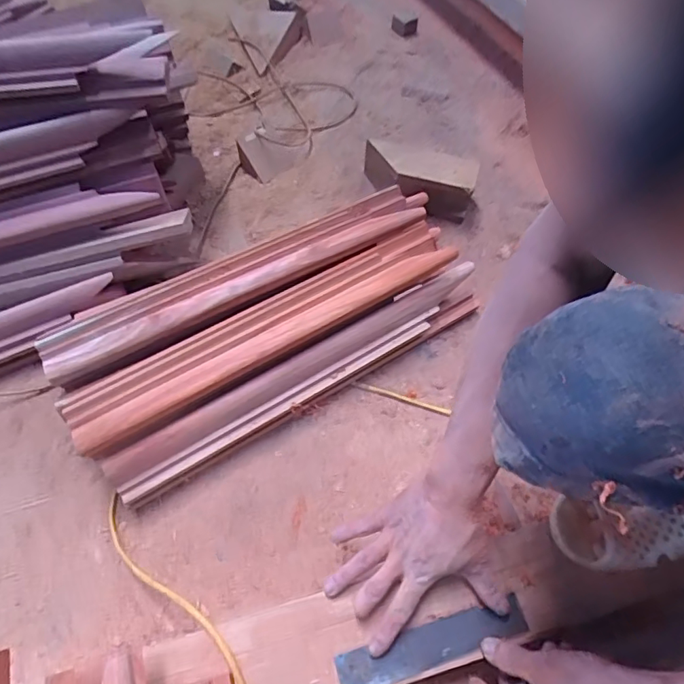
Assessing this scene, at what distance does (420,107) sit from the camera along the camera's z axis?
1.027m

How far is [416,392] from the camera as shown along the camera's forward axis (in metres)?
0.701

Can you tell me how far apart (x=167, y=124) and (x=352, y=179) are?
1.059 ft

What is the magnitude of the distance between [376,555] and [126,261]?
0.516 metres

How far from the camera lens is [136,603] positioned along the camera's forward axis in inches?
22.50

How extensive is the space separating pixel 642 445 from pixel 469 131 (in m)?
0.857

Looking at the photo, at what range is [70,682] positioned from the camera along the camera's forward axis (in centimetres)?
40.9

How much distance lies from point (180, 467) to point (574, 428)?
0.478 m

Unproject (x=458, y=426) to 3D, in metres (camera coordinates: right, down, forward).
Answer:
(0.109, 0.079, 0.473)

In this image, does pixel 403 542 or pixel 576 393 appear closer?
pixel 576 393

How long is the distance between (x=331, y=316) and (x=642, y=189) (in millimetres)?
372

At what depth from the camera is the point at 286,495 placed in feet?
2.060

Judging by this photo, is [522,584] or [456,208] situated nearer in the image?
[522,584]

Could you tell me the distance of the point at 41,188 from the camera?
26.21 inches

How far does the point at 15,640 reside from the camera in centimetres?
55.8

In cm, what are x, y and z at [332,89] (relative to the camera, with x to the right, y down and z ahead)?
(-1.9, -50.9, 102.5)

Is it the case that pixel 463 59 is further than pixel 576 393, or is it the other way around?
pixel 463 59

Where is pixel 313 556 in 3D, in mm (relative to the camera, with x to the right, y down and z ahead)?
(-34, 252, 595)

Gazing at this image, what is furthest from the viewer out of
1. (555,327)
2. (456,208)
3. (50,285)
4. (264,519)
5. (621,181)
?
(456,208)

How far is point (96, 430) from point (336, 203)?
0.554 m

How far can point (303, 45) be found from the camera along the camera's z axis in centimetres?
110.7

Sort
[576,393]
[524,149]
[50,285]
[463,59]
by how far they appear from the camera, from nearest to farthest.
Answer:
[576,393]
[50,285]
[524,149]
[463,59]

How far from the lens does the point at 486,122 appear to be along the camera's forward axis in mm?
995
